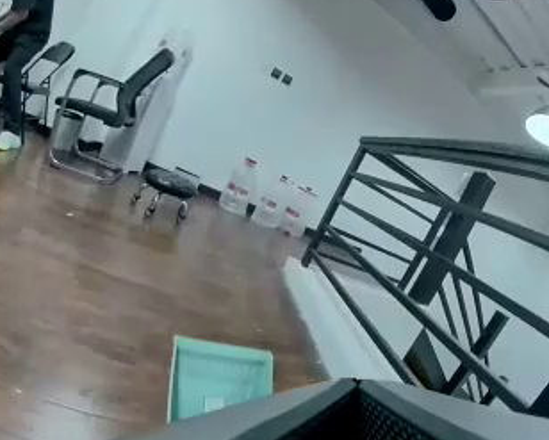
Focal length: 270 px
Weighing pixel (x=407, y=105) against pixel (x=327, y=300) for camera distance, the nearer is pixel (x=327, y=300).
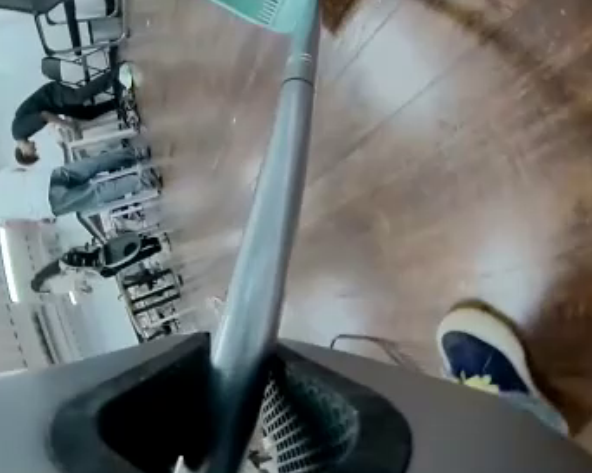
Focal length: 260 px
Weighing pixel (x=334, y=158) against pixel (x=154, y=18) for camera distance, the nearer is pixel (x=334, y=158).
